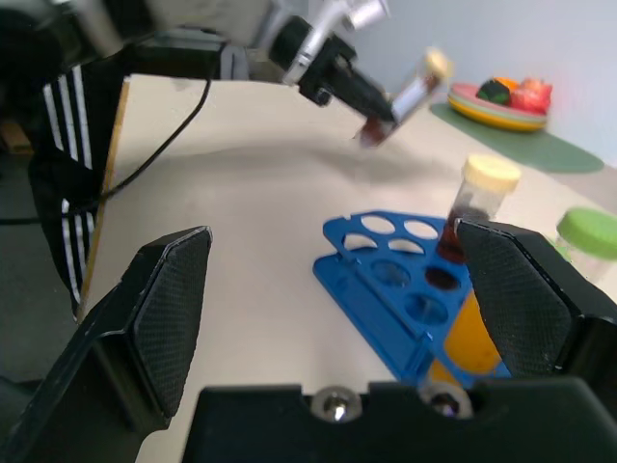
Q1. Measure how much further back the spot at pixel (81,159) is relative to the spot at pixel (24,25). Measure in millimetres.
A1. approx. 549 mm

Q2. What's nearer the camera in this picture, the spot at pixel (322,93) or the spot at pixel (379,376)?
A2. the spot at pixel (379,376)

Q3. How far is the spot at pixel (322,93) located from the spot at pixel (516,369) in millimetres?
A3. approx. 325 mm

